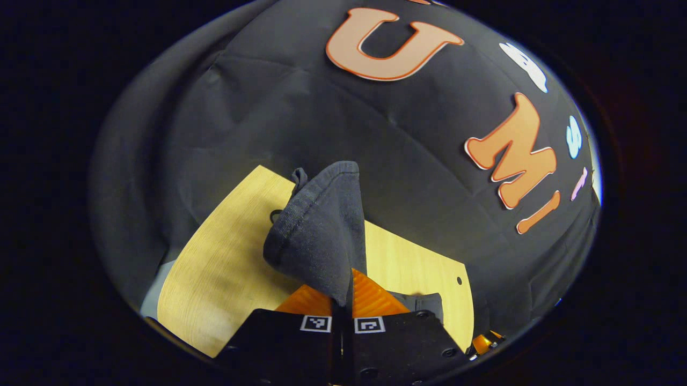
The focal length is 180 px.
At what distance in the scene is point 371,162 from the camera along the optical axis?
16.94 inches

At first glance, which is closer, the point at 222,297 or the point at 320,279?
the point at 320,279

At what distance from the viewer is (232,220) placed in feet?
0.97

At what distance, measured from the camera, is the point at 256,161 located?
493 mm

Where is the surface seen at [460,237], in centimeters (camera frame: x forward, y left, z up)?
(55.7, -47.3, -18.1)

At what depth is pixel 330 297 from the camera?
0.305 feet

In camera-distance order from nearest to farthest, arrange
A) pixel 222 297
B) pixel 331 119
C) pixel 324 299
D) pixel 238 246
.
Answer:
pixel 324 299
pixel 222 297
pixel 238 246
pixel 331 119

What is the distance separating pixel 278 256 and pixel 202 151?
0.59 meters

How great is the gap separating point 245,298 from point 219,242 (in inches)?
4.94

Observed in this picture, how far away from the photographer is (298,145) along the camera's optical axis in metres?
0.44

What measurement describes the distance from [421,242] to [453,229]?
0.14m

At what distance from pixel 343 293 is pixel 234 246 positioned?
10.50 inches

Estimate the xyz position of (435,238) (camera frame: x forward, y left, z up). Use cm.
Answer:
(58.2, -35.9, -18.0)

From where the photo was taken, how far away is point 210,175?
0.49 meters

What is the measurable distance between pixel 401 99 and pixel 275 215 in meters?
0.42

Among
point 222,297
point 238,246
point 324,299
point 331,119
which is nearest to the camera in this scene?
point 324,299

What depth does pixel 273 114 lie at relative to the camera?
0.39m

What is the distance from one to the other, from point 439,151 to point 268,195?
1.475 ft

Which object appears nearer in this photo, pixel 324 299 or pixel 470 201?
pixel 324 299

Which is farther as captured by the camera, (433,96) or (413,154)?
(413,154)

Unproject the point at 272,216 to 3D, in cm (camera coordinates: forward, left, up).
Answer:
(37.2, 16.2, -5.1)

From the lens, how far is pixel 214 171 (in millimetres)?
485

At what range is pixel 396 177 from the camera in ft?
1.45
